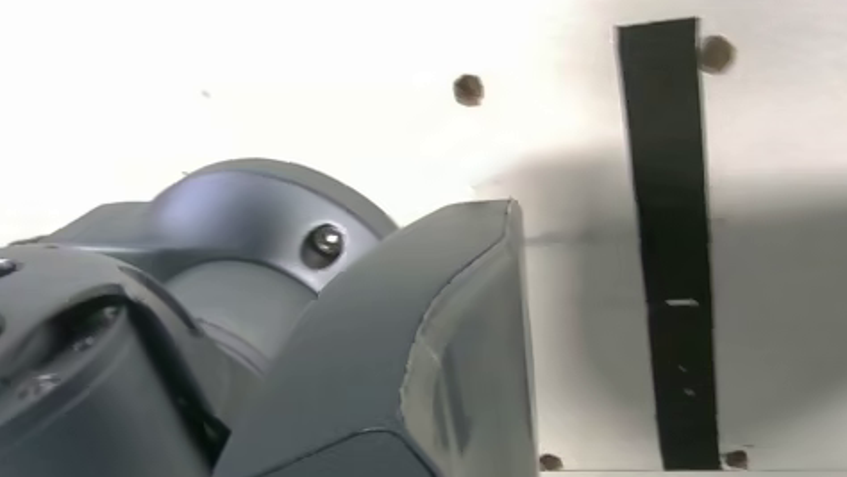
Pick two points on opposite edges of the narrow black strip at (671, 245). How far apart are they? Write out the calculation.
Real span ≈ 1.9 cm
Opposite edges: (640, 248), (708, 243)
Apparent span = √((708 − 640)² + (248 − 243)²) = 68 px
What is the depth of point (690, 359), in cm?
21.9
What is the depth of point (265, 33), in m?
0.188
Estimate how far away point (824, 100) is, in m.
0.174
